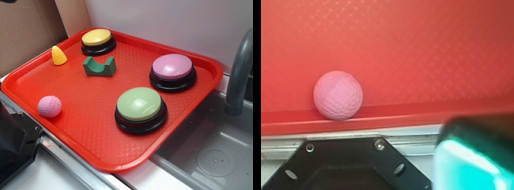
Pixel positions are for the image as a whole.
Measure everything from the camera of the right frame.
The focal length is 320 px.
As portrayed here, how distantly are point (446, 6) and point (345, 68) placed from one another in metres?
0.11

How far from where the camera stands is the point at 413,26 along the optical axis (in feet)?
0.99

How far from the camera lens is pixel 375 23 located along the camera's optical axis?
29.4cm

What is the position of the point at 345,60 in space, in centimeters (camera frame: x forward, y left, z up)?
(29.0, 3.7, 3.2)

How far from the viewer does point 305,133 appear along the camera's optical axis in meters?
0.28

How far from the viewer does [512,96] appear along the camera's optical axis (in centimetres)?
32.0

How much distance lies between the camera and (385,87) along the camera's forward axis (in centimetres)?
30.0

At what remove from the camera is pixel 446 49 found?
31.0cm

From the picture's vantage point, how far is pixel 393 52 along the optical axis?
0.30m

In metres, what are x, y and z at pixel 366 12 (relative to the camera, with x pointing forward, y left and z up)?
(0.291, 0.018, 0.076)

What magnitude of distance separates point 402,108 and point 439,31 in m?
0.08

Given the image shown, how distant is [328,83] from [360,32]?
0.200 ft

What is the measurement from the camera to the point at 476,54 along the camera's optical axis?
1.039 ft

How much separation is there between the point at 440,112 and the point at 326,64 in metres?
0.11

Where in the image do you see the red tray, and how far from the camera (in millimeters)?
[315, 37], 282 millimeters
